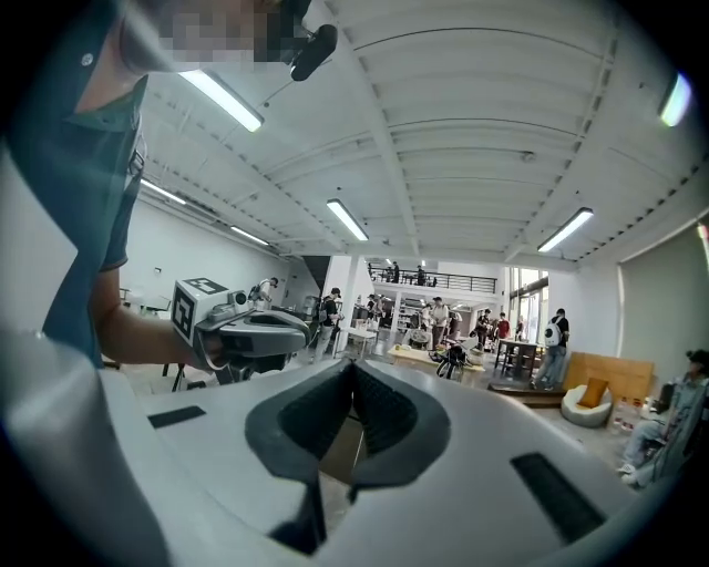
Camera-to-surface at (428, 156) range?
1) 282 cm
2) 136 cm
2
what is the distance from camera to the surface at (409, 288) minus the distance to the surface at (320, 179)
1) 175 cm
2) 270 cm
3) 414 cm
3
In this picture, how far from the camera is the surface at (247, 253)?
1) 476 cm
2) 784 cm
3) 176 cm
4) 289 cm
1
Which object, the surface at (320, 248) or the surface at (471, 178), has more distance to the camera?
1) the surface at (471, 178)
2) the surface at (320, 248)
2
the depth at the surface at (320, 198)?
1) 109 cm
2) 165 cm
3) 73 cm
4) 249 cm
4
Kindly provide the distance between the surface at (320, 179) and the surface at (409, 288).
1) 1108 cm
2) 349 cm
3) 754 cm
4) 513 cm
4
